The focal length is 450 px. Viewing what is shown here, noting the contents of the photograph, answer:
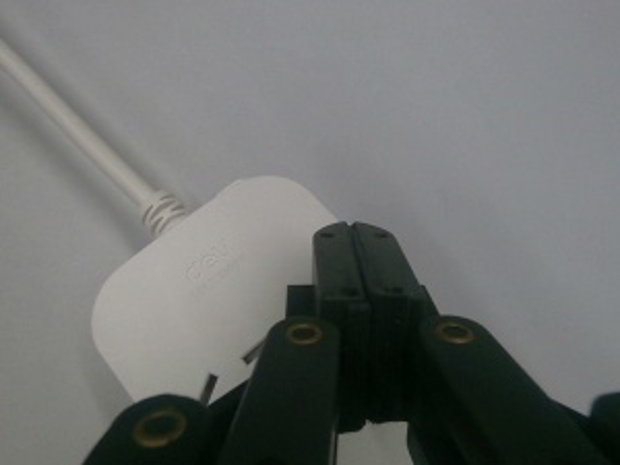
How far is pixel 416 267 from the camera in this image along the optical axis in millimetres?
154

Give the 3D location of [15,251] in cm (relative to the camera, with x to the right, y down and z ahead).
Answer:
(-9.7, 0.6, 14.6)

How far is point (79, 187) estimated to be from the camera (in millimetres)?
157

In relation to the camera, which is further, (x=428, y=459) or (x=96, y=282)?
(x=96, y=282)

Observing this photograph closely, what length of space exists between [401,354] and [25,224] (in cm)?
13.6

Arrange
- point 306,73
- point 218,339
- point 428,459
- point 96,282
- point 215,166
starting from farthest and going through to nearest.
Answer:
point 306,73
point 215,166
point 96,282
point 218,339
point 428,459

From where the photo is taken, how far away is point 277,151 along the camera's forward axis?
168mm

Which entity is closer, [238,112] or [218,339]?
[218,339]

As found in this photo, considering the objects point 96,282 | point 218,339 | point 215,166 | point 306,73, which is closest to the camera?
point 218,339

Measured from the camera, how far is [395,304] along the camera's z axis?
0.074 m

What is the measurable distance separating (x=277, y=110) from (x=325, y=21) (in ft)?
0.173

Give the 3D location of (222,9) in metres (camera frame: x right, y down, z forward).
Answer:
(-0.038, -0.098, 0.195)

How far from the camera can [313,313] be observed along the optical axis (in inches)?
3.22

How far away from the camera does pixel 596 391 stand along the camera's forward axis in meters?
0.143

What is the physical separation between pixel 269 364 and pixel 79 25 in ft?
0.610

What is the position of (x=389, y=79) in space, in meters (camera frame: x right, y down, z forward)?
(0.033, -0.063, 0.186)

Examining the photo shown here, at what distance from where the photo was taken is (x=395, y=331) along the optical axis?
74mm

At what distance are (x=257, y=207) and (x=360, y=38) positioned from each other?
0.110 m

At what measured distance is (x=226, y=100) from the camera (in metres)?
0.176

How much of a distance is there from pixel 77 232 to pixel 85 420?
60mm

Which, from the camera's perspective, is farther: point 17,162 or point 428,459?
point 17,162

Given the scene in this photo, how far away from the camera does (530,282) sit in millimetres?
155

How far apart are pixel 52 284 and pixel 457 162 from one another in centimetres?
14.9
